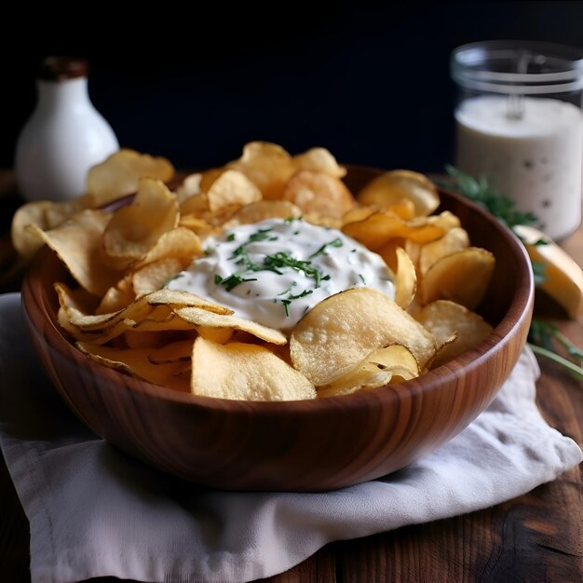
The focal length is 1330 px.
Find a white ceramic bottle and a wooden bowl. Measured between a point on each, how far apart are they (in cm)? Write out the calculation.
White ceramic bottle: at (61, 133), depth ≈ 97.2 cm
Wooden bowl: at (294, 425), depth ≈ 58.6 cm
Difference across the image ≈ 24.3 cm
Depth difference = 97.2 - 58.6 = 38.6 cm
Distance = √(difference across the image² + depth difference²) = √(24.3² + 38.6²) = 45.6 cm
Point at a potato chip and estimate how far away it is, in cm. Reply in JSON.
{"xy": [353, 334], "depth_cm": 64.4}
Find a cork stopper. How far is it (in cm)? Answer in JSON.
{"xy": [61, 68], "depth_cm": 95.4}
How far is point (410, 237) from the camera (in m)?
0.725
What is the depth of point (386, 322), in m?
0.647
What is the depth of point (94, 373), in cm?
61.0
